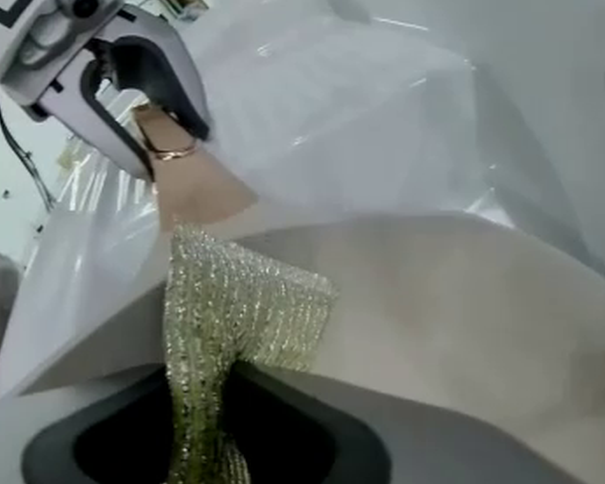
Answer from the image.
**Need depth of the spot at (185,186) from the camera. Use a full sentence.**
The distance between the lens and the spot at (185,186) is 12.3 cm.

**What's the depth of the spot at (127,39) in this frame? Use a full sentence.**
From the viewpoint of this photo, the spot at (127,39) is 12.4 cm away.

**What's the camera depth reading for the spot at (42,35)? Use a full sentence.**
The camera's distance to the spot at (42,35) comes out to 8.2 cm.

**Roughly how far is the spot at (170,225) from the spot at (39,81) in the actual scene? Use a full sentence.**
In the real scene, the spot at (170,225) and the spot at (39,81) are separated by 13.6 cm, point to point.

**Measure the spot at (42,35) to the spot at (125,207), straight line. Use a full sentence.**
The distance separating the spot at (42,35) and the spot at (125,207) is roughly 13.2 cm.

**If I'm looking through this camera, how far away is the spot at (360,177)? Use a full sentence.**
The estimated depth of the spot at (360,177) from the camera is 17.4 cm.

